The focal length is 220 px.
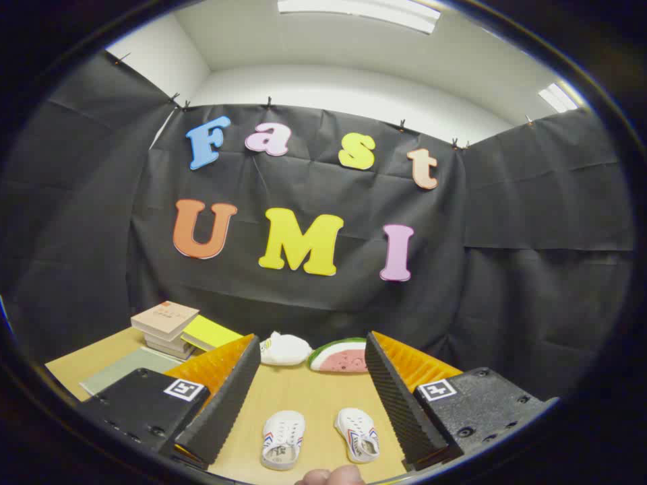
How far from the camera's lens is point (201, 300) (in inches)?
32.58

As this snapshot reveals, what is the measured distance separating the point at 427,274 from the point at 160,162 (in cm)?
152.5

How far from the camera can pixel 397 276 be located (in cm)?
93.4

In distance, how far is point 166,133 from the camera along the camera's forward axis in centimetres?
83.5

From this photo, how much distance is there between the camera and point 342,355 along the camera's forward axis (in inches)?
24.61

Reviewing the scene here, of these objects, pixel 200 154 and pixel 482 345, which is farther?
pixel 200 154

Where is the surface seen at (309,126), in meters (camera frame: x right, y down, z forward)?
(-0.063, -0.669, 0.946)

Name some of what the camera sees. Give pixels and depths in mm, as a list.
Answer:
- wooden table [309,395]: 467 mm

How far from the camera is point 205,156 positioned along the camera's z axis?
0.888m

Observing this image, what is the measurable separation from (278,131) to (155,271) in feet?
3.241

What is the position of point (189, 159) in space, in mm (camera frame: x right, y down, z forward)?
(-678, -493, 879)

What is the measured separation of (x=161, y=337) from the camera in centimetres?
45.8

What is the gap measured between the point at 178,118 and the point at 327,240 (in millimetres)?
1225

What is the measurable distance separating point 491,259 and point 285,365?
3.231 feet

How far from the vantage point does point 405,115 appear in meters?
1.006

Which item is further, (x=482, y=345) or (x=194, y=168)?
(x=194, y=168)

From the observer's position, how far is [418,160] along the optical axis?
38.54 inches
